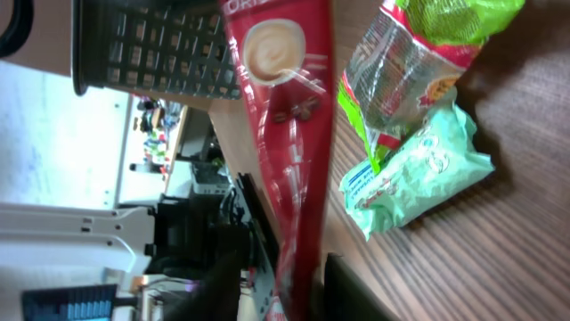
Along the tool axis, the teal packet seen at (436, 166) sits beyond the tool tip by 9 centimeters.
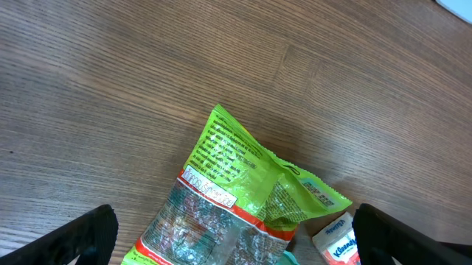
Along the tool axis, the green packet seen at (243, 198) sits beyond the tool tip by 8 centimeters.
